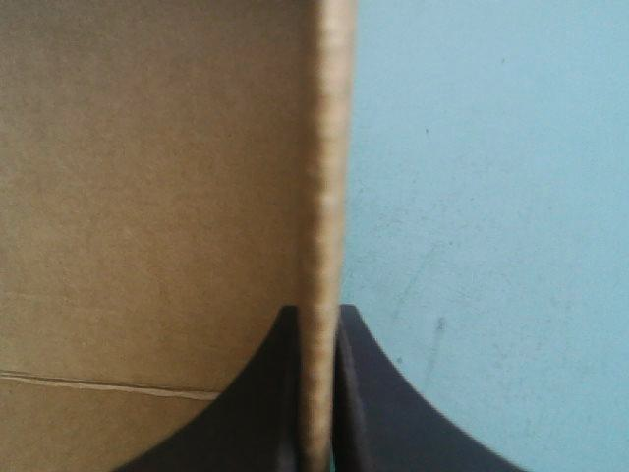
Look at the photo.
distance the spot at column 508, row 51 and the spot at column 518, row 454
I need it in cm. Looks like 30 cm.
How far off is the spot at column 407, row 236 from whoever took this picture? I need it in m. Estimated at 0.36 m.
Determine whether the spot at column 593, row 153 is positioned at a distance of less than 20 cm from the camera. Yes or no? no
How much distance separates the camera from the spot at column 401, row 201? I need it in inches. Roughly 14 in.
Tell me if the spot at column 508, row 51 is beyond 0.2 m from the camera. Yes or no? yes
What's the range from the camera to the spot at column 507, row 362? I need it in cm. About 34 cm.
